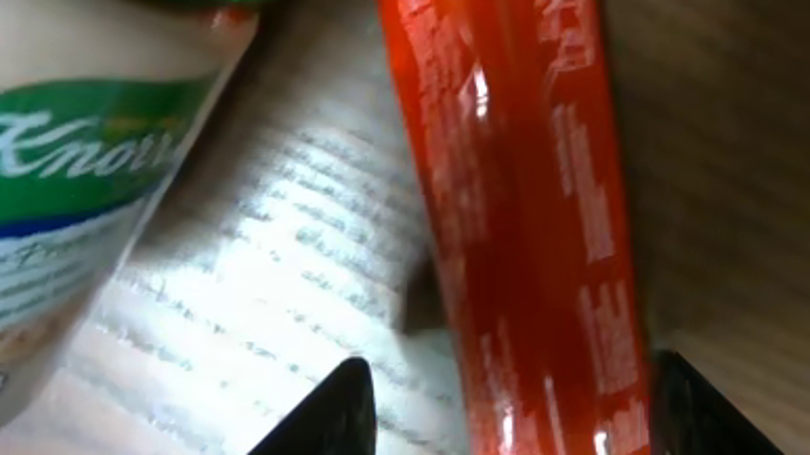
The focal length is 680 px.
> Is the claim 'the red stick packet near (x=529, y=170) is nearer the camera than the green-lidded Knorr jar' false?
yes
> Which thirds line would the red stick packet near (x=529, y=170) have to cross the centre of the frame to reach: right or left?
left
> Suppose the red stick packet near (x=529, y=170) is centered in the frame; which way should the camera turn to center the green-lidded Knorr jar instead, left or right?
left
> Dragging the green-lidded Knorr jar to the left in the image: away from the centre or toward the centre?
away from the centre
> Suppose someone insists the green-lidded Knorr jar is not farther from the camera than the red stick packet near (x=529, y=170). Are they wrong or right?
right
